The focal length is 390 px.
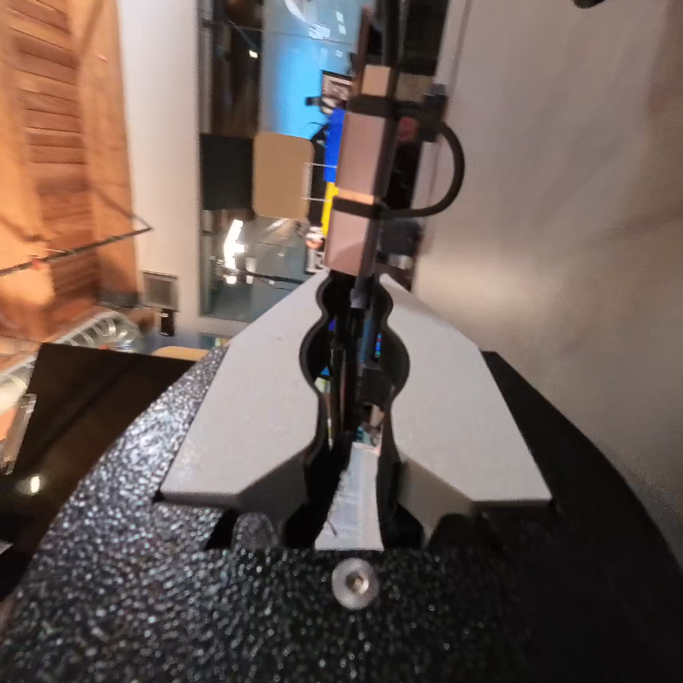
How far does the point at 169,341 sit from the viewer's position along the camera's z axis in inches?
176.43

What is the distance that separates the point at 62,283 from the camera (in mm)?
3650

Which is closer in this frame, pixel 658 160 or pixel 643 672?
pixel 643 672

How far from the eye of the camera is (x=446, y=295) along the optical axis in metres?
0.316

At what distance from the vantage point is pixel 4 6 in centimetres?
222.3

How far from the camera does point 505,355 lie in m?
0.186

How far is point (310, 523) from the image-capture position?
123 millimetres

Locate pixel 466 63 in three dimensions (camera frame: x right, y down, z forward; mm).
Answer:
(120, -267, 348)

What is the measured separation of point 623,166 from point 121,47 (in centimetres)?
455.3

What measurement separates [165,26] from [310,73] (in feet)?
4.226

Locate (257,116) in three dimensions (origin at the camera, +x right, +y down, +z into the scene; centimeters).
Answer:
(-80.2, -216.8, 356.7)

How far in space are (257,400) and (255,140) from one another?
1.719 metres

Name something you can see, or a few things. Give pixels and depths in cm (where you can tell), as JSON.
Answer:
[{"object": "short black cable", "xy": [460, 171]}, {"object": "silver hub", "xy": [359, 171], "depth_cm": 10.6}, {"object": "table", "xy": [590, 201], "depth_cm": 12.9}]

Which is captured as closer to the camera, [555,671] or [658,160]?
[555,671]

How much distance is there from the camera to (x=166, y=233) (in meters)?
3.989

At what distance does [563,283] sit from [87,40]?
4602 millimetres

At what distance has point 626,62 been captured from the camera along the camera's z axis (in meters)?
0.117

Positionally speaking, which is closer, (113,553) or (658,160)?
(113,553)
